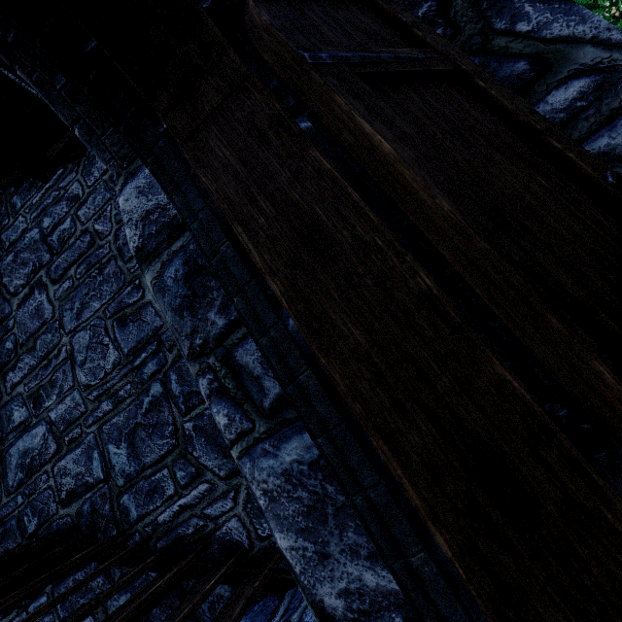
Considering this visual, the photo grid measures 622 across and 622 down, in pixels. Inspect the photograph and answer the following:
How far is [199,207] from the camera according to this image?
1.19 metres

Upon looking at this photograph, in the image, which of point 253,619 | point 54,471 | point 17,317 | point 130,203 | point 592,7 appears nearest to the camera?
point 130,203

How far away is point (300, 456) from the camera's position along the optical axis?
1347mm

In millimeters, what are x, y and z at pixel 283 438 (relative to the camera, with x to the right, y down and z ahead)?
(-123, 568, 1383)

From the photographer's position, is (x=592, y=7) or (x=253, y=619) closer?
(x=253, y=619)

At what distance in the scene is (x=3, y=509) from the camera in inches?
166

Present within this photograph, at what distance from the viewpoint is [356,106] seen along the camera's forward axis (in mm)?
823

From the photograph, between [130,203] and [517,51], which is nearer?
[517,51]

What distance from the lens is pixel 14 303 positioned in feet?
15.6

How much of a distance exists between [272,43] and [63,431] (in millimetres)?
4987

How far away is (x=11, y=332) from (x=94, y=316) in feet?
5.70

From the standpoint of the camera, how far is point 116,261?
13.6 feet

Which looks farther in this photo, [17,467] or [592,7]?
[592,7]

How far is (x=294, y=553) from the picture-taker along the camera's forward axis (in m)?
1.32

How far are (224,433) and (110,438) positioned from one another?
316 centimetres

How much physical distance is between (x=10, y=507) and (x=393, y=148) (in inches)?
246

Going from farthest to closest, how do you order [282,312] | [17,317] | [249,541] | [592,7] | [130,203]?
[592,7]
[17,317]
[249,541]
[130,203]
[282,312]

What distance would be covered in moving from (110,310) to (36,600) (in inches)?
143

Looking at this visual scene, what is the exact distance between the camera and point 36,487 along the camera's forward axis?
4.07m

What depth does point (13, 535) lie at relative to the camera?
410 centimetres

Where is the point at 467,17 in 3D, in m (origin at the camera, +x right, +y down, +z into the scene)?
(0.69, -1.28, 1.36)

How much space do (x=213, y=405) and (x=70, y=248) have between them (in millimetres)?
4404

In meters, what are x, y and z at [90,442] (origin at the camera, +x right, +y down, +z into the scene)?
(-2.74, 1.64, 3.87)
